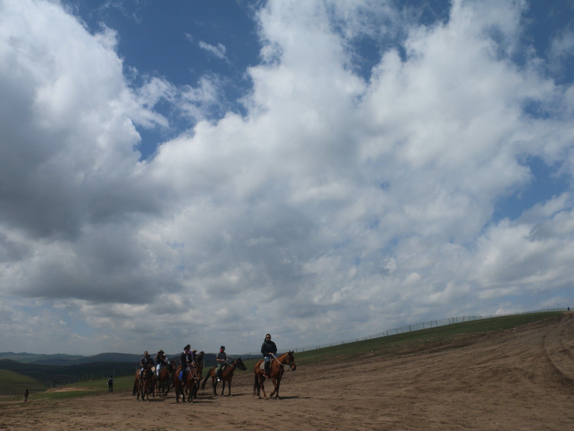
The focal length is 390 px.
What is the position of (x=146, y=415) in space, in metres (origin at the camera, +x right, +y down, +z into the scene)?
(-6.78, 9.66, 19.25)

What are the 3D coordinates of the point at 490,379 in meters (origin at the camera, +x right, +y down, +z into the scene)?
(13.51, 10.84, 25.61)

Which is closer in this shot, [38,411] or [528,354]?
[38,411]

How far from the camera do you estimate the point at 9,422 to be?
19.3m

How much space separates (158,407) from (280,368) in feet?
23.9

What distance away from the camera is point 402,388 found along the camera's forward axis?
24975mm

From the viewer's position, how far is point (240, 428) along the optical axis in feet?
49.8

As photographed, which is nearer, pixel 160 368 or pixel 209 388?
pixel 160 368

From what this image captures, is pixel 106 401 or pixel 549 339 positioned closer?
pixel 106 401

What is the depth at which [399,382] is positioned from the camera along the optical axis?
27.6m

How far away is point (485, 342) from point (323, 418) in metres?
41.2

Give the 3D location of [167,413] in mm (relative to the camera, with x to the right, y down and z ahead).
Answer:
(-5836, 9695, 19433)

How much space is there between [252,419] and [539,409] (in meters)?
13.0

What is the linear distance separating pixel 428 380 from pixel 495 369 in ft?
17.6

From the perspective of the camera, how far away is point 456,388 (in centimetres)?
2392

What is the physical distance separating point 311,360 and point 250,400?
42976mm

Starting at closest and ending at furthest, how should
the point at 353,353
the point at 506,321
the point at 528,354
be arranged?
1. the point at 528,354
2. the point at 353,353
3. the point at 506,321

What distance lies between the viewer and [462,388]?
23.7 m

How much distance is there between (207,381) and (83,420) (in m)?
30.1

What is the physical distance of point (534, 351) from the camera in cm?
3504

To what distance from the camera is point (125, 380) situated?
244ft

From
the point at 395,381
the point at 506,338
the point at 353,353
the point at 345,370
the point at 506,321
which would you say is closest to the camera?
the point at 395,381

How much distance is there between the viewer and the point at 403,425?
1533 cm
